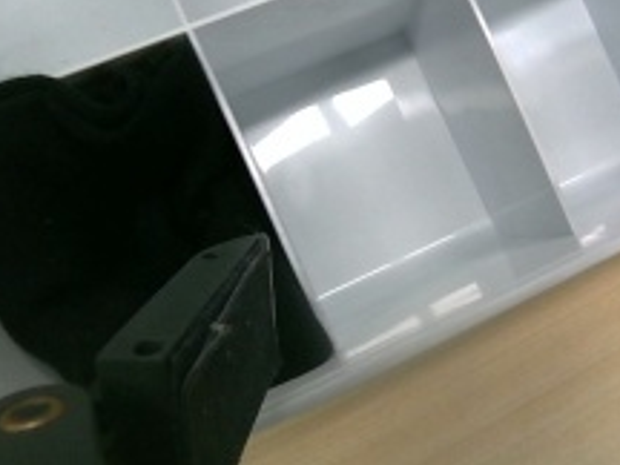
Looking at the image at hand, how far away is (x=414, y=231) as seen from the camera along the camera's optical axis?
0.191 metres

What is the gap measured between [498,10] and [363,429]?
0.140 metres

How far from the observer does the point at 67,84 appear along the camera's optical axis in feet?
0.427

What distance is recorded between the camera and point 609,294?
193 millimetres

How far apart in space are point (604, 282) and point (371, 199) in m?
0.082

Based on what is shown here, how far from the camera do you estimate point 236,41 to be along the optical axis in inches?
6.04

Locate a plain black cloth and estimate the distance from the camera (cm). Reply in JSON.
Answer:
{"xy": [78, 213], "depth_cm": 13.6}

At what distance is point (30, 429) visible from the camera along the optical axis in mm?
65

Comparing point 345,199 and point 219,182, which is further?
point 345,199

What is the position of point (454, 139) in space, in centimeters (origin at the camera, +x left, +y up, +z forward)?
(-4.5, 2.9, 19.1)

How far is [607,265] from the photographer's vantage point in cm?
19.4

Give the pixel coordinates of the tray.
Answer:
[612,196]

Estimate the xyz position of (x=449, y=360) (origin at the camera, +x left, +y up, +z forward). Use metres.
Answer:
(-0.044, -0.040, 0.191)

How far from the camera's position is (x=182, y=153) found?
0.456 ft

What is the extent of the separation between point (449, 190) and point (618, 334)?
0.075m

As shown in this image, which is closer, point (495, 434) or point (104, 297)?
point (104, 297)

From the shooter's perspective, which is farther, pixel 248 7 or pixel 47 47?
pixel 47 47

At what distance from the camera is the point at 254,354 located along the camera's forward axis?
0.291 feet

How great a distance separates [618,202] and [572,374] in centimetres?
6.6
